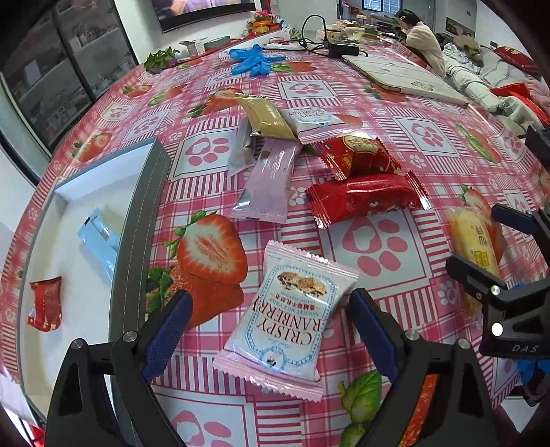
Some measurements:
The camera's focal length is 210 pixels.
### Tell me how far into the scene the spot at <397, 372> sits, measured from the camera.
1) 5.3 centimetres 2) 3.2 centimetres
1) 5.3 centimetres

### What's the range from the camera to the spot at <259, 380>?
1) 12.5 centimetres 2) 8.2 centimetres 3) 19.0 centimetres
2) 8.2 centimetres

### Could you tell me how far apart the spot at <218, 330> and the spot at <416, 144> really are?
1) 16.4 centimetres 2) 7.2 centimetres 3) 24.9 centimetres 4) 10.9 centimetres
3) 24.9 centimetres

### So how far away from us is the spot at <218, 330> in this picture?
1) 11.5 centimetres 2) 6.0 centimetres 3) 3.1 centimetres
1) 11.5 centimetres

